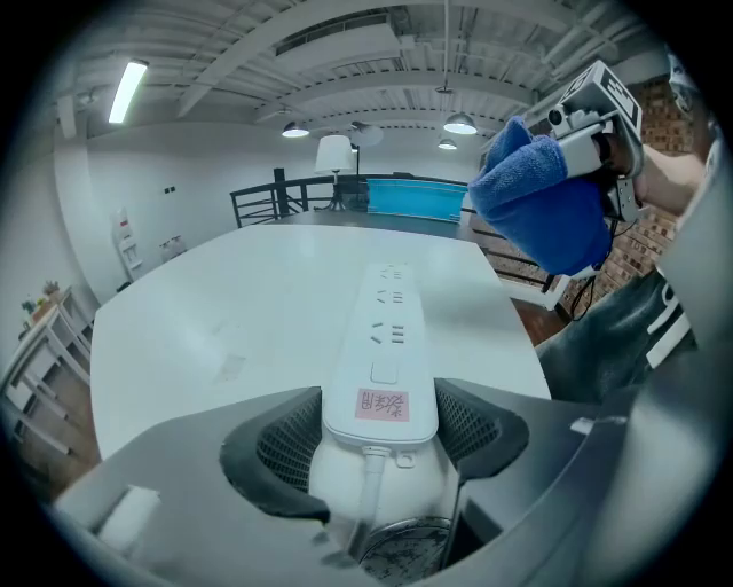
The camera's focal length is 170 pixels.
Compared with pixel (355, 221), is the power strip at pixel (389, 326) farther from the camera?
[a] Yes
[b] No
[b]
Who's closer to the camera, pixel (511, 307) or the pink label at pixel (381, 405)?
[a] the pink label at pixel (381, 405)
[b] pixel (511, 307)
[a]
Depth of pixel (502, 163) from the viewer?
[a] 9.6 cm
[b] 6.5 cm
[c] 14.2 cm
[a]
